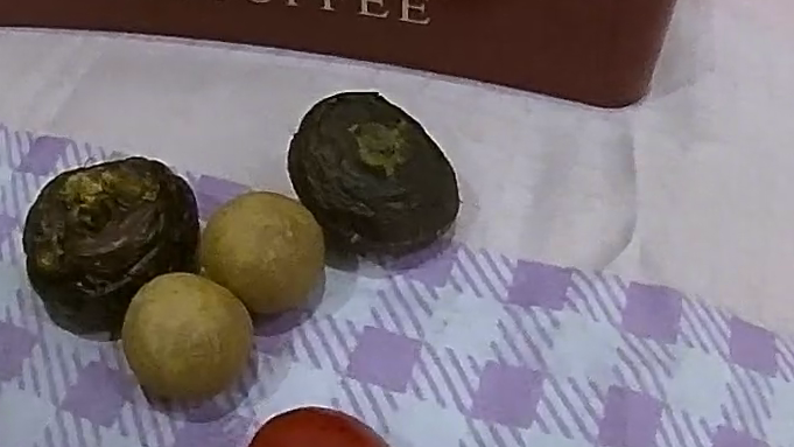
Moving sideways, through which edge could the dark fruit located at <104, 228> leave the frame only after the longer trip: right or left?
right
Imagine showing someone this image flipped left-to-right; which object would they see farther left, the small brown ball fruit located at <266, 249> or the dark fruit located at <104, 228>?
the small brown ball fruit
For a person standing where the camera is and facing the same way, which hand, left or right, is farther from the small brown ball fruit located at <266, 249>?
right
